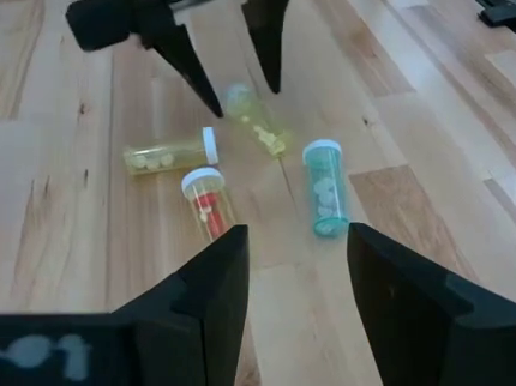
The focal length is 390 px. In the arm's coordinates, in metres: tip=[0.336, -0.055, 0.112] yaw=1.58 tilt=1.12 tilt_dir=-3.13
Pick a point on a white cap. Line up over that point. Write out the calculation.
White cap: at (210, 144)
Where the gripper would land: (291, 375)
Gap right in the picture ≈ -0.049 m
Gap up in the picture ≈ 0.134 m
Picture right, in the arm's axes = (cos(yaw), sin(yaw)) = (cos(1.58), sin(1.58)) = (-0.009, 1.000)
Picture up, in the arm's axes = (-sin(yaw), cos(yaw)) = (-1.000, -0.009)
Move = gap right × picture right + gap up × picture up = -0.049 × (-0.009, 1.000) + 0.134 × (-1.000, -0.009) = (-0.134, -0.050) m
Goal = tip + move = (0.336, -0.055) + (-0.134, -0.050) = (0.202, -0.105) m
Length of the move = √((-0.134)² + (-0.050)²) = 0.143 m
Lined up before the move (within 0.02 m)? 0.143 ≥ 0.02, so no
